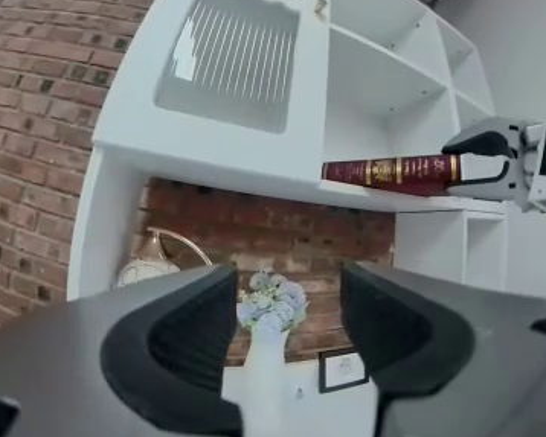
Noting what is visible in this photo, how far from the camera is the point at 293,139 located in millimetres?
296

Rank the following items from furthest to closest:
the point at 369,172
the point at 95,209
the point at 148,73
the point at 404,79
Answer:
the point at 404,79 > the point at 369,172 > the point at 95,209 > the point at 148,73

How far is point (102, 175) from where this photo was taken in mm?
258

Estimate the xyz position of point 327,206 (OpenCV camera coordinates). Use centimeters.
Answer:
(16.1, -3.3, 68.3)

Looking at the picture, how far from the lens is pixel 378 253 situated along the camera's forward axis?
2.455ft

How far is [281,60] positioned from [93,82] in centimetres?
55.1

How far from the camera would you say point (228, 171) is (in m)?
0.288

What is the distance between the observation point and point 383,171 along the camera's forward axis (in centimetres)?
32.0

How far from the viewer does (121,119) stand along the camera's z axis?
233mm

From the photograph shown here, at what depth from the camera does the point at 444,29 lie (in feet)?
1.587

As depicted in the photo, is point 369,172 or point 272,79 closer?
point 272,79

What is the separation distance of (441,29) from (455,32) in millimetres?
61

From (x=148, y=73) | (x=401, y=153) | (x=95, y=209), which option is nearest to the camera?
(x=148, y=73)

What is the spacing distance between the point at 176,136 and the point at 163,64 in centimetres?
10.4

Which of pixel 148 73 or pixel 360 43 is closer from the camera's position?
pixel 148 73

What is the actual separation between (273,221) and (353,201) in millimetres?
241

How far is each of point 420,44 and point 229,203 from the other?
76.5cm

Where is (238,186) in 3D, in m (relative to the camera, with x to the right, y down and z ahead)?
(-0.066, -0.060, 0.439)

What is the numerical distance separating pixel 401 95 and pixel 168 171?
619mm

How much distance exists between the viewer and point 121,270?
37.2 cm

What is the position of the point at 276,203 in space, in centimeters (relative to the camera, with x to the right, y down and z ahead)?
(1.0, -4.1, 63.5)

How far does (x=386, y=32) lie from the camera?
1.876 ft

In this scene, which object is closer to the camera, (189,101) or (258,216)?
(189,101)
